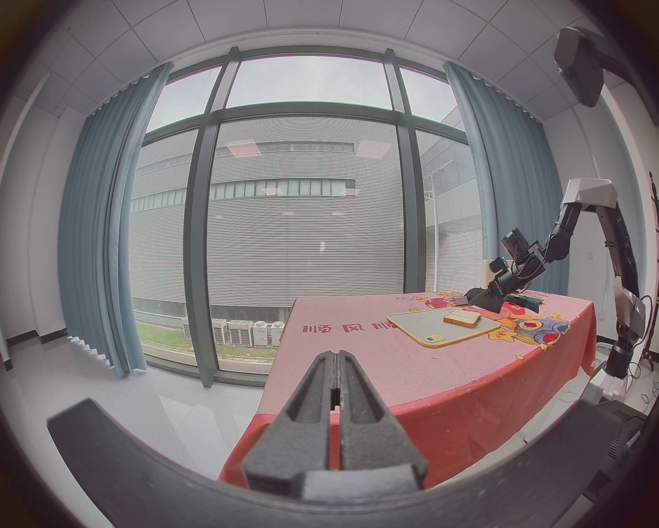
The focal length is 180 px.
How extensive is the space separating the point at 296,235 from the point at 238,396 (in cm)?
117.8

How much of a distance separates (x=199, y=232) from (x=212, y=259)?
0.209m

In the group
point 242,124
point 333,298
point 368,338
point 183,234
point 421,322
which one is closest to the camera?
point 368,338

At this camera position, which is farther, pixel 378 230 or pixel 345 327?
pixel 378 230

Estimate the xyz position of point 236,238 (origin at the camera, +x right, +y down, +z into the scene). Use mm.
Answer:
(-630, -172, 1134)

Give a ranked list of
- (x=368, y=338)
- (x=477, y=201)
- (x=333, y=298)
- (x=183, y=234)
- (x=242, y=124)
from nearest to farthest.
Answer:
(x=368, y=338) → (x=333, y=298) → (x=183, y=234) → (x=242, y=124) → (x=477, y=201)

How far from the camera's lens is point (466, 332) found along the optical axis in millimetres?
325

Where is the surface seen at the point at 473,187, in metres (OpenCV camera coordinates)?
(1.246, -0.653, 1.212)

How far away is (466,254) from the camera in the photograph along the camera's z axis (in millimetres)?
1245

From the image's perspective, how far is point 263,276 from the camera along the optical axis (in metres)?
1.162

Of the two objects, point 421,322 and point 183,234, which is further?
point 183,234

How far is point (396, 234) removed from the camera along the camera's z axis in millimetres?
1215

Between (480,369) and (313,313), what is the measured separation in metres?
0.428

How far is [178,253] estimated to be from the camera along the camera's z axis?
3.447 ft

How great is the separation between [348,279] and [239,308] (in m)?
0.791

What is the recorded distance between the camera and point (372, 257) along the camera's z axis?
3.974 feet

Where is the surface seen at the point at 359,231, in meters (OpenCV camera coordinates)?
(0.205, -0.212, 1.195)

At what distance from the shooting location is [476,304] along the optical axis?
50.1 centimetres

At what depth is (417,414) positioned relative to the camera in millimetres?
154

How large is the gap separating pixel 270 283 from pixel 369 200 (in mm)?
881

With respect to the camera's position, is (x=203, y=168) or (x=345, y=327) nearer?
(x=345, y=327)

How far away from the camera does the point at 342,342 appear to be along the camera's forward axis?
339 millimetres

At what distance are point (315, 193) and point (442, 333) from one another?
108.6 centimetres
